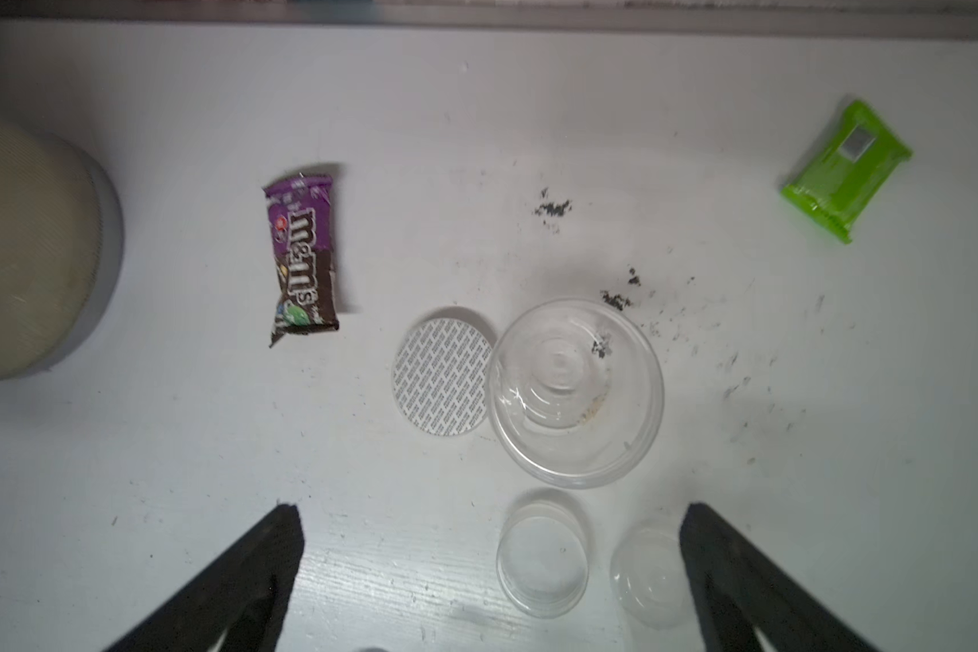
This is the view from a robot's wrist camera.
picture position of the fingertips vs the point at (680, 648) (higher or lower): higher
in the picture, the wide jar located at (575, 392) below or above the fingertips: above
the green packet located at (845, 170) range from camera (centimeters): 27.0
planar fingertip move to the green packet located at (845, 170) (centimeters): right: 24.6; up: 4.5
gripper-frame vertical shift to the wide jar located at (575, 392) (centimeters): down: 9.8
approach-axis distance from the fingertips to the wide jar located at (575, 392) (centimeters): 17.0
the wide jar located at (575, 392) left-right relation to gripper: right
